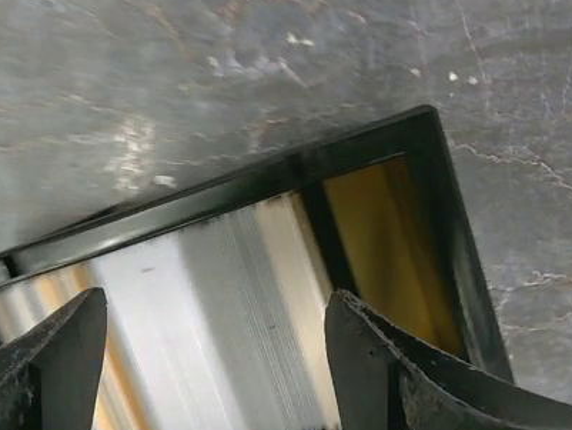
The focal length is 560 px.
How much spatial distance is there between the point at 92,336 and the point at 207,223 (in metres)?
0.06

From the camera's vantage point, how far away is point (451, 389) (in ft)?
0.28

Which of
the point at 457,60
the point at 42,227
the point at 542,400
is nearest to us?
the point at 542,400

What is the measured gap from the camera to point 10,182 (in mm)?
233

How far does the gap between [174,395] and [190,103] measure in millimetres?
112

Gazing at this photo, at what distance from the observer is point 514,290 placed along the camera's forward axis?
0.750 feet

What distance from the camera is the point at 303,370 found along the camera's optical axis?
0.627 feet

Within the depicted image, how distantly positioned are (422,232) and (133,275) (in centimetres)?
9.5

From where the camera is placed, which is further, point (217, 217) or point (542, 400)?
point (217, 217)

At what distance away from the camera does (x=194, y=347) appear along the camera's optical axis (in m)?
0.19

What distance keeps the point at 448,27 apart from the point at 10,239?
19.9 centimetres

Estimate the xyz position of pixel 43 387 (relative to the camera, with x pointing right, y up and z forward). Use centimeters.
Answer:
(-4.2, -3.0, 9.2)

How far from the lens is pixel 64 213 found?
0.23m

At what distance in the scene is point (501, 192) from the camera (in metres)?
0.22

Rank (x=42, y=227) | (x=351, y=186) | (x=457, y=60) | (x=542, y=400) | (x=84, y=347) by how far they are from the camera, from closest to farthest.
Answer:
(x=542, y=400) < (x=84, y=347) < (x=351, y=186) < (x=457, y=60) < (x=42, y=227)

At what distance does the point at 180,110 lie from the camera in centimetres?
22.4

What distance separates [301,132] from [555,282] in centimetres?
11.4

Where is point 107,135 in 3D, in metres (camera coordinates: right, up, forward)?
(-0.074, 0.033, 0.227)

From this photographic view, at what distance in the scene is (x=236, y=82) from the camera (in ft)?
0.72

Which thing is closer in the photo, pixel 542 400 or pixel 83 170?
pixel 542 400

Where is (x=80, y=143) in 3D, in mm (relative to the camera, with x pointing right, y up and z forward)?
(-86, 30, 228)

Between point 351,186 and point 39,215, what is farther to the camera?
point 39,215

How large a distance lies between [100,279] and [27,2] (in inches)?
4.77
